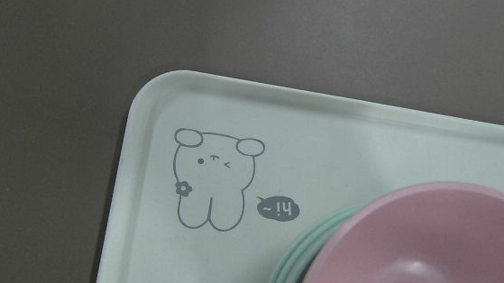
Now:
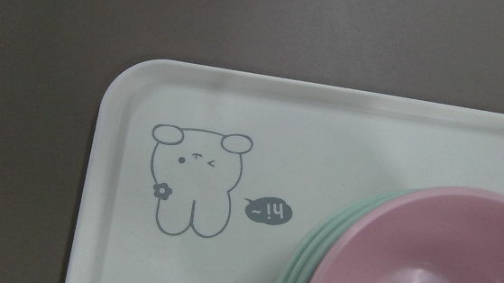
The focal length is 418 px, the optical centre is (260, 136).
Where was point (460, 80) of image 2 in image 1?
[457, 91]
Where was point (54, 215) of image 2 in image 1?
[88, 209]
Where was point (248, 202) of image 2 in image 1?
[260, 200]
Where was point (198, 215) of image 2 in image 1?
[215, 211]
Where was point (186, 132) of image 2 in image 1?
[204, 136]
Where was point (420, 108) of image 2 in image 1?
[419, 117]
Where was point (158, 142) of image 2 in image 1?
[179, 145]
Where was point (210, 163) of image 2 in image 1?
[226, 164]
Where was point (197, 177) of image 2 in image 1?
[214, 176]
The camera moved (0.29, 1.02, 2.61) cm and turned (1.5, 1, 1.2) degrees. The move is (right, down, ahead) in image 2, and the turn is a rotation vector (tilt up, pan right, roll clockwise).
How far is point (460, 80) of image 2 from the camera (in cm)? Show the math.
Match in image 1: (457, 91)
Lens distortion: small
Corrected for the turn = (457, 91) rotated by (-1.5, -1, -1.2) degrees = (447, 98)
Disparity in y = 98 - 80 = 18 px
Pixels from centre = 98 - 136 = -38 px
Depth = (focal length * move down - pixels from centre * move ahead) / disparity = (418 * 1.02 - (-38) * 2.61) / 18 = (426.36 - (-99.18)) / 18 = 525.54 / 18 = 29.2 cm
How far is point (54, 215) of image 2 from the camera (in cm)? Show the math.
Match in image 1: (88, 209)
Lens distortion: small
Corrected for the turn = (88, 209) rotated by (-1.5, -1, -1.2) degrees = (80, 225)
Disparity in x = 80 - 54 = 26 px
Pixels from centre = 80 - 260 = -180 px
Depth = (focal length * move right - pixels from centre * move ahead) / disparity = (418 * 0.29 - (-180) * 2.61) / 26 = (121.22 - (-469.8)) / 26 = 591.02 / 26 = 22.7 cm
